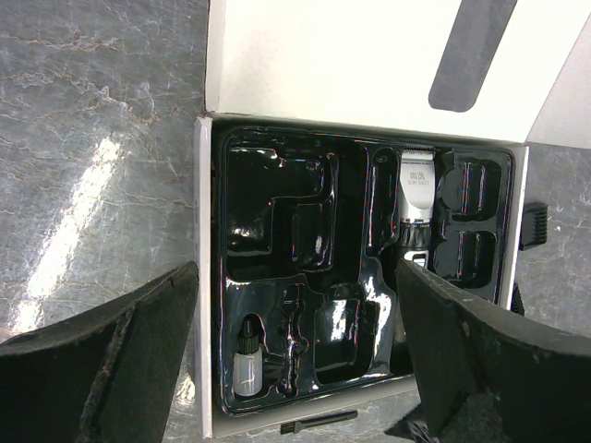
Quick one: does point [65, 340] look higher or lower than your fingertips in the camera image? Lower.
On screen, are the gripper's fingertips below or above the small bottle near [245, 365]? Above.
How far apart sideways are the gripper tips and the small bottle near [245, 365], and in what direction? Left 3.6 cm.
